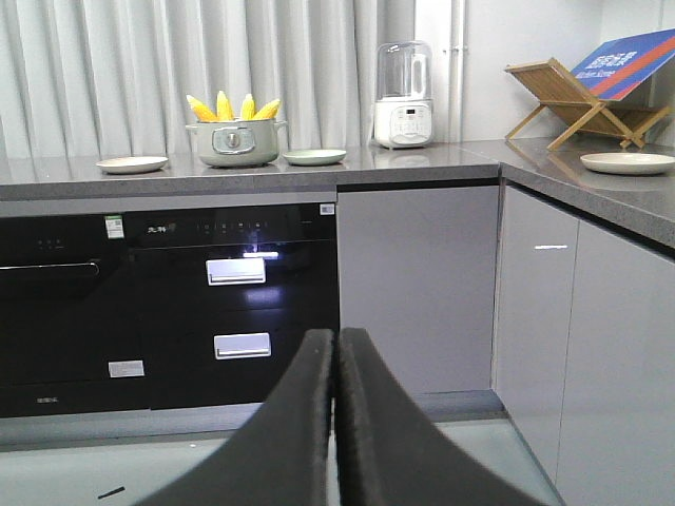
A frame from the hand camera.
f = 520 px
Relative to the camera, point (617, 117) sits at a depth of 1.732 metres.
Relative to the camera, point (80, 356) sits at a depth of 1.537 metres.
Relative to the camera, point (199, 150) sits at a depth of 1.548 metres.
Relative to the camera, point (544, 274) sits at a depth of 1.218 metres.
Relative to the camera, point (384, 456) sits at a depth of 0.069 metres.
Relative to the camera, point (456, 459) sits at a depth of 0.070 metres.
